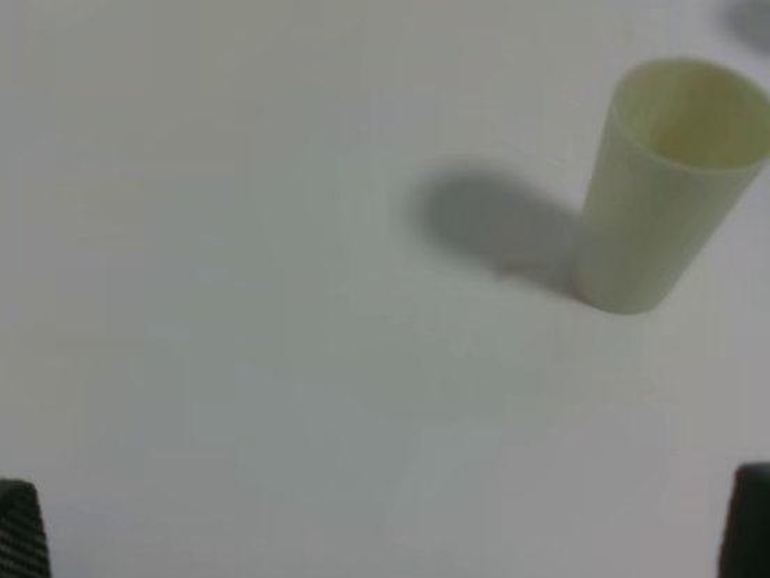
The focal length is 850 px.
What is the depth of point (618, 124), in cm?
33.2
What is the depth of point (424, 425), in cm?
36.7
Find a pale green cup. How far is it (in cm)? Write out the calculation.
Location: (684, 145)
Endpoints: (643, 310), (707, 63)
Size in the image = sqrt((707 - 643)^2 + (310 - 63)^2) = 255 px
Real size ≈ 11.4 cm
Depth = focal length * real size / size in the image = 850 * 11.4 / 255 = 38.0 cm
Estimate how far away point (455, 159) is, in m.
0.478
